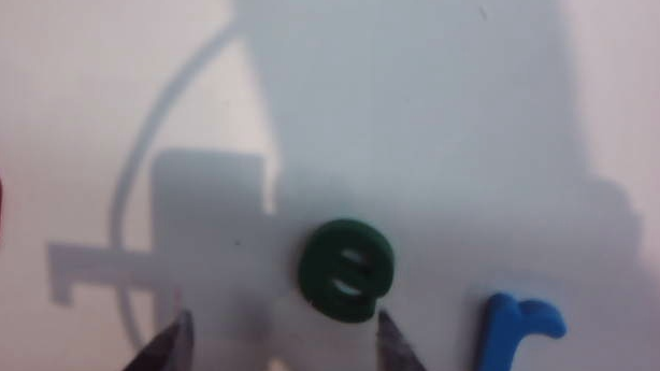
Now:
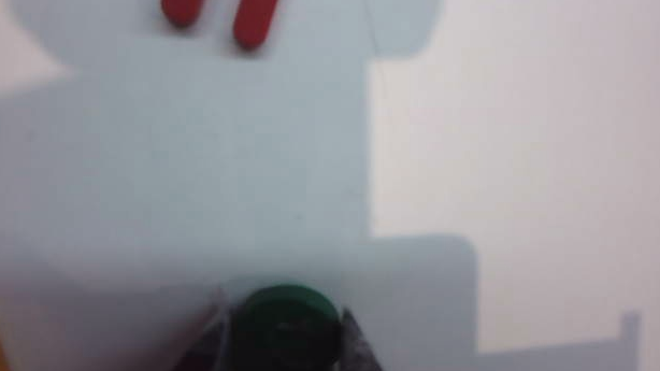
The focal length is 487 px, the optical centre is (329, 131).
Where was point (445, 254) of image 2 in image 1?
out of view
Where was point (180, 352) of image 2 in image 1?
on the gripper
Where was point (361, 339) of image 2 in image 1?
on the gripper
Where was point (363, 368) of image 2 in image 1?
on the gripper
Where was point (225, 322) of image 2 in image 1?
on the gripper
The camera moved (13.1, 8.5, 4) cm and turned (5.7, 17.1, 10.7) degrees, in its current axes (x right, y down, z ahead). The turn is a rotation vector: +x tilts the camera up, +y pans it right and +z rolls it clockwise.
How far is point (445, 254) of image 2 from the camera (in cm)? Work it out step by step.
Same point in image 1: out of view, so can't triangulate
Estimated depth ≈ 10.9 cm
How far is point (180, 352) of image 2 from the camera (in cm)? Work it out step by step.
Same point in image 1: it moves with the camera, so can't triangulate
Estimated depth ≈ 10.1 cm
